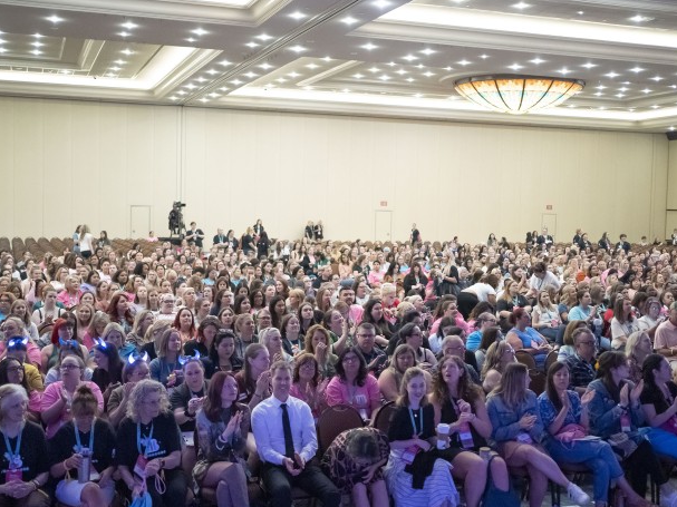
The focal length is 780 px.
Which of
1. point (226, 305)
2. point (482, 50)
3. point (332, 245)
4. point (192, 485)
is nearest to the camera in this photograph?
point (192, 485)

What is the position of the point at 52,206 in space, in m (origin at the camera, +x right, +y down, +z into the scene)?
(-8.94, -1.47, 24.36)

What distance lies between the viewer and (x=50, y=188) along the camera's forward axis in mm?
24308

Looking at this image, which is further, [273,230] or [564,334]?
[273,230]

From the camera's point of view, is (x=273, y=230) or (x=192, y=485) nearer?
(x=192, y=485)

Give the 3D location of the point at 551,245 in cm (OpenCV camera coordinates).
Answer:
(695, -26, 2557)

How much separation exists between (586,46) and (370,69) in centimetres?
614

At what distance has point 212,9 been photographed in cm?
1288

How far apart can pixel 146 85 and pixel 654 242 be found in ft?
63.7

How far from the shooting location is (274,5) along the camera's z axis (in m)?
12.3

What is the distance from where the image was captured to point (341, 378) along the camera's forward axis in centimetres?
610

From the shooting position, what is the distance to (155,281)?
11632 millimetres

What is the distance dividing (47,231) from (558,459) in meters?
21.6

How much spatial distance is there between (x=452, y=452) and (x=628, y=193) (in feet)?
94.5

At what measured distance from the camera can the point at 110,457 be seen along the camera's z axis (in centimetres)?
488

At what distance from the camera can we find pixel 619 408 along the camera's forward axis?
5890 millimetres

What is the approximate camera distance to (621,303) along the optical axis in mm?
8838

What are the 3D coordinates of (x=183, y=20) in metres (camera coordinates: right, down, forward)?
(-2.57, -3.87, 12.90)

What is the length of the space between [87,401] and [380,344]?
390 centimetres

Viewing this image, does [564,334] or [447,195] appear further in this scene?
[447,195]

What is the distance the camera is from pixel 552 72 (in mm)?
17919

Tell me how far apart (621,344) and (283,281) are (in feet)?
16.5

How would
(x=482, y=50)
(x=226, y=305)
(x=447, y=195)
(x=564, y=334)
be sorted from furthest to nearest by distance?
(x=447, y=195), (x=482, y=50), (x=226, y=305), (x=564, y=334)
